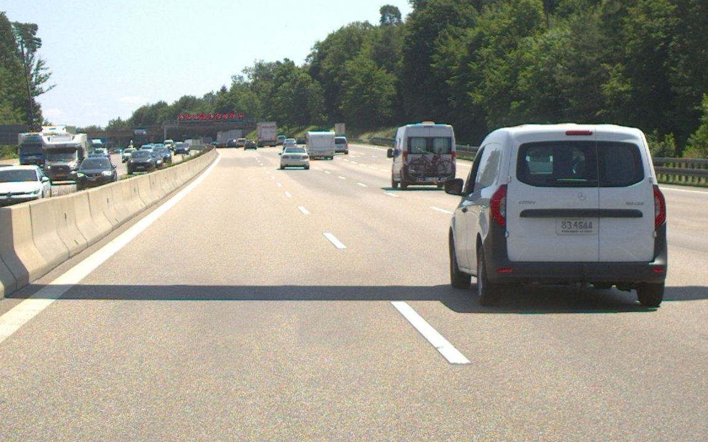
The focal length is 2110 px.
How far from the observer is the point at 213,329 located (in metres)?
17.7

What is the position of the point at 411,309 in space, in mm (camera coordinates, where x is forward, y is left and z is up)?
(19845, -540, -822)

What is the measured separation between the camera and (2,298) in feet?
64.8

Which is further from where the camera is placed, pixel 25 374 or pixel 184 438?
pixel 25 374

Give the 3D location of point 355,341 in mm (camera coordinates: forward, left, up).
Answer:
(16599, -10, -940)

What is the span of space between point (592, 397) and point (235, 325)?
5.51 meters

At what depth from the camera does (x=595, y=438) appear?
11.2 metres

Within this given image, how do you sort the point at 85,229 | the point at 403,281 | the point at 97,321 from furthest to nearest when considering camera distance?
the point at 85,229
the point at 403,281
the point at 97,321

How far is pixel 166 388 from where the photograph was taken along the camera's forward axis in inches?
520

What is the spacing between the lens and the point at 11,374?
1398cm

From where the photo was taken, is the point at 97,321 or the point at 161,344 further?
the point at 97,321

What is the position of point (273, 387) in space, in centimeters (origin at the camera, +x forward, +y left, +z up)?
(1340, 51, -105)

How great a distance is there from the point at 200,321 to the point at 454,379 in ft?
16.1

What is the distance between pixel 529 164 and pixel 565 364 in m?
4.71

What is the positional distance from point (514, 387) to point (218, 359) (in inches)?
101

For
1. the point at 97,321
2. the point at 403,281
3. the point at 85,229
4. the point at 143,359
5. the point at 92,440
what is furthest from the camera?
the point at 85,229

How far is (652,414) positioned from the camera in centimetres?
1233

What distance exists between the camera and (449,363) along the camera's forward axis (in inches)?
590

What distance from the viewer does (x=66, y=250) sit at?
26645 millimetres

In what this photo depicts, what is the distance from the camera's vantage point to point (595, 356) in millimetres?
15577

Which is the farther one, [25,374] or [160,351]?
[160,351]

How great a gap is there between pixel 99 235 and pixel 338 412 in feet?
64.8

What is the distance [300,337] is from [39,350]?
2.32 meters
